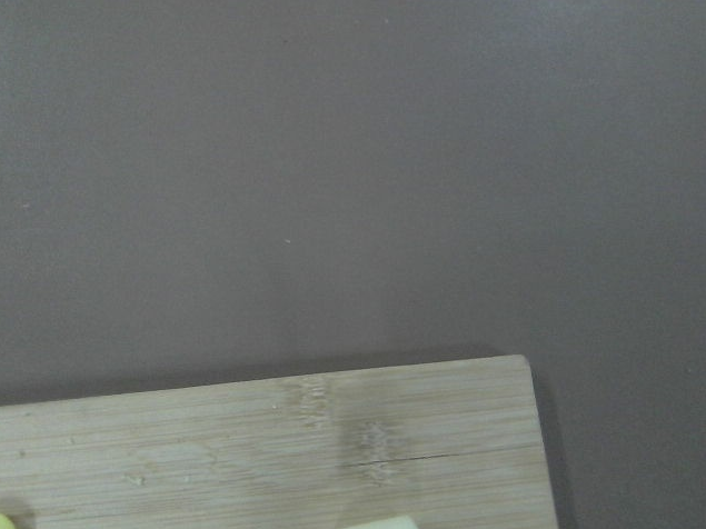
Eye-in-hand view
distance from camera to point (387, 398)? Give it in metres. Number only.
0.193
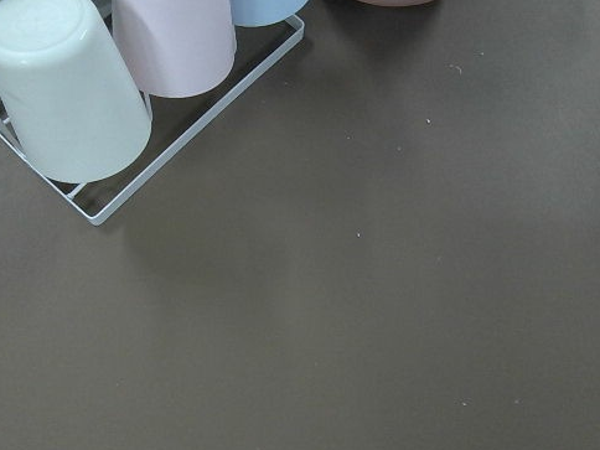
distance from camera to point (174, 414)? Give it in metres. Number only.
0.342
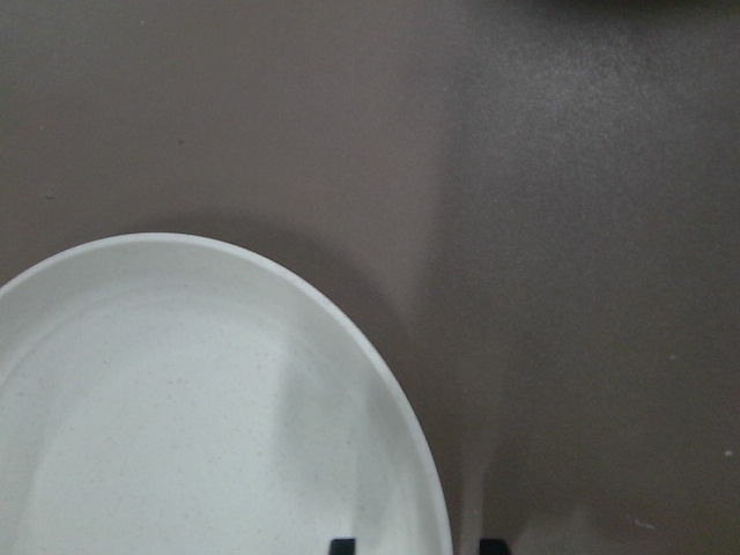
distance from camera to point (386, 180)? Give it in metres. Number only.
0.188
